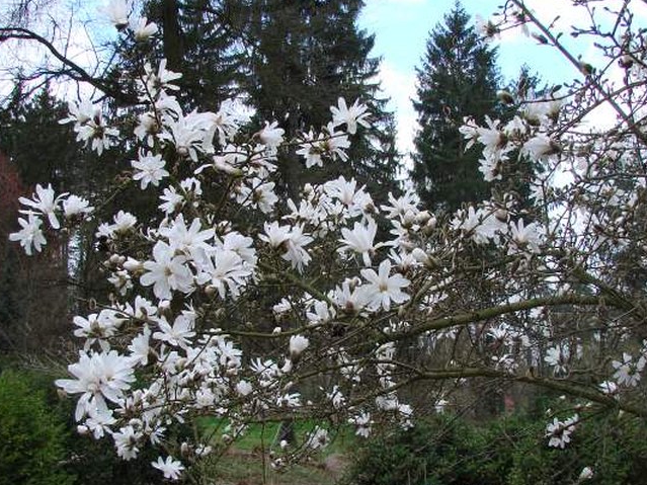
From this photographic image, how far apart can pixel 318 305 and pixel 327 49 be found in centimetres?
1340

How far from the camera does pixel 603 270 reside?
2427mm

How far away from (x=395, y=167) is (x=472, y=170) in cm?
251

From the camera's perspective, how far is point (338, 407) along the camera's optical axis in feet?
7.59

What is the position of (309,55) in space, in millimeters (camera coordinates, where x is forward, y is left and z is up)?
(9738, 196, 2591)

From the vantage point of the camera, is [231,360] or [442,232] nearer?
[442,232]

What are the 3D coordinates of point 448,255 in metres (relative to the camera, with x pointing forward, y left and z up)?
(2.07, -0.37, -0.04)

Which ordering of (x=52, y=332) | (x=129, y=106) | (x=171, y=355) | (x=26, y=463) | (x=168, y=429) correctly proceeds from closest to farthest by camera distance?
(x=171, y=355), (x=26, y=463), (x=168, y=429), (x=129, y=106), (x=52, y=332)

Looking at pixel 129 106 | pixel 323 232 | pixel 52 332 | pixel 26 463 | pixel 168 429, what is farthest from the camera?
pixel 52 332

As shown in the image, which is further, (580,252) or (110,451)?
(110,451)

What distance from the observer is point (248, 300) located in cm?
251

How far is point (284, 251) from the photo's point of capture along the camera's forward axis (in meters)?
1.82

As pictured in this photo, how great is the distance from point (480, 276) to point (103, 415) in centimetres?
124

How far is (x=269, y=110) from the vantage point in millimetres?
10336

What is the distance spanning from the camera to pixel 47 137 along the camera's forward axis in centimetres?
952

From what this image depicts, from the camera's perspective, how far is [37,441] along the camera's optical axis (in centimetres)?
503

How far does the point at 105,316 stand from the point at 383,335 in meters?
0.72

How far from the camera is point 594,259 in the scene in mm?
2623

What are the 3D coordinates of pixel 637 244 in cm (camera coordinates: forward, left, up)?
(239, -106, -1)

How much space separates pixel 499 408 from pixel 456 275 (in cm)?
923

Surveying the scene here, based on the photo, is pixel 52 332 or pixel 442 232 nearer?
pixel 442 232

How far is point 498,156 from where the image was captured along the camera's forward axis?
80.3 inches

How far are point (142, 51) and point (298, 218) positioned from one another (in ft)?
15.5
